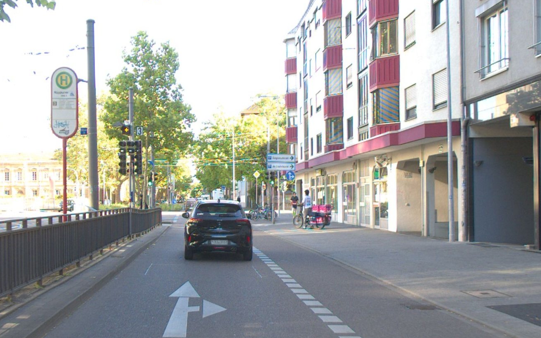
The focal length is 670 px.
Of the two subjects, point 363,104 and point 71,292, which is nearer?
point 71,292

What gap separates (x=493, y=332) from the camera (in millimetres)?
8050

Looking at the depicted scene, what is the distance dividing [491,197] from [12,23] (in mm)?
17170

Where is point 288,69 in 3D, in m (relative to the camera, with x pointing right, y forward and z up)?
(1.53, 57.29, 8.05)

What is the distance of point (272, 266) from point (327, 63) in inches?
1046

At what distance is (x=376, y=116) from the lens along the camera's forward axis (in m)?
30.1

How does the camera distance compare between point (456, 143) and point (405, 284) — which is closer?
point (405, 284)

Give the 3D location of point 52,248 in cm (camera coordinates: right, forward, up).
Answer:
(-333, 1001, -115)

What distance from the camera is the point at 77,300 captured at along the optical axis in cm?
867

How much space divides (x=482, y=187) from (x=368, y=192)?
41.3 ft

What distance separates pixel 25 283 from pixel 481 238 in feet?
54.6

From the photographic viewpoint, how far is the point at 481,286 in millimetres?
11568

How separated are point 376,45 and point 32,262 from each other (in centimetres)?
2323

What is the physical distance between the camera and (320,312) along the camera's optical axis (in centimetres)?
915

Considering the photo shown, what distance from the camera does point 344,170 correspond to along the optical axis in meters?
39.8

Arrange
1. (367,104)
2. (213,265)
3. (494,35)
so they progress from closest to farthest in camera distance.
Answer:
(213,265), (494,35), (367,104)

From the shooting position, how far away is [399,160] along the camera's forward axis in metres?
29.1

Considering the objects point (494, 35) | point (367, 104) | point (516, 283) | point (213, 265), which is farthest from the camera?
point (367, 104)

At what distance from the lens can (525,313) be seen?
29.9ft

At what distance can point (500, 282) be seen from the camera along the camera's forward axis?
12.0 meters

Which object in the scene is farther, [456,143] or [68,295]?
[456,143]

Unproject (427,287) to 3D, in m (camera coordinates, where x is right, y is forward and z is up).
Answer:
(2.72, 11.79, -1.97)

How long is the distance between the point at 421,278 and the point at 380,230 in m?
16.7
